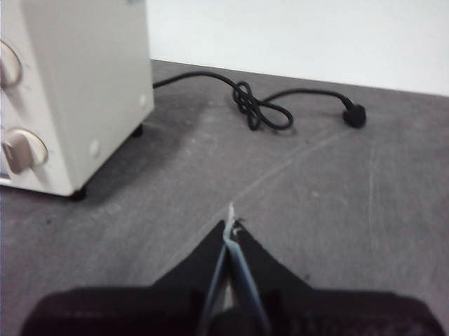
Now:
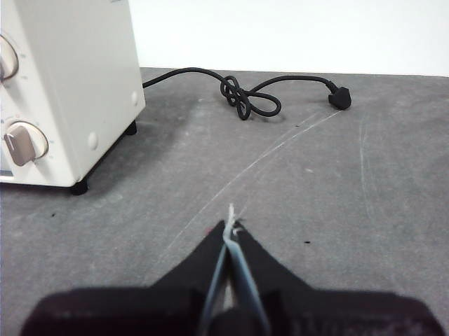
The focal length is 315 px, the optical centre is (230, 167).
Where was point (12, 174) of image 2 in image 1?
[9, 178]
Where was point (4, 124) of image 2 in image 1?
[4, 130]
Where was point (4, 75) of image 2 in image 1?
[5, 82]
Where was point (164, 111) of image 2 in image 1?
[172, 113]
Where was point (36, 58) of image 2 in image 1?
[40, 67]
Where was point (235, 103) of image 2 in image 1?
[246, 111]
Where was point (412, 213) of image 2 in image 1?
[419, 254]
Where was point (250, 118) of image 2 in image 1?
[259, 129]
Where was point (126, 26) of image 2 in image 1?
[139, 28]
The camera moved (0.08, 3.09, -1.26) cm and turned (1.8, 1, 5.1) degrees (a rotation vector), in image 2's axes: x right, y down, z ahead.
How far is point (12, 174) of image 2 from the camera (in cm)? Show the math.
In image 1: (9, 178)
Lens distortion: small
Without the rotation = (9, 178) rotated by (-1.8, -1, -5.1) degrees = (2, 208)
Disparity in y = 208 - 174 = 34 px
Pixels from centre = 208 - 167 = 41 px
Depth = (focal length · move down - pixels from centre · move ahead) / disparity = (315 · 3.09 - 41 · (-1.26)) / 34 = (973.35 - (-51.66)) / 34 = 1025.01 / 34 = 30.1 cm
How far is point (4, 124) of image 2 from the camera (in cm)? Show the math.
In image 1: (4, 130)
Lens distortion: small
Without the rotation = (4, 130) rotated by (-1.8, -1, -5.1) degrees = (-6, 160)
Disparity in y = 160 - 124 = 36 px
Pixels from centre = 160 - 167 = -7 px
Depth = (focal length · move down - pixels from centre · move ahead) / disparity = (315 · 3.09 - (-7) · (-1.26)) / 36 = (973.35 - 8.82) / 36 = 964.53 / 36 = 26.8 cm
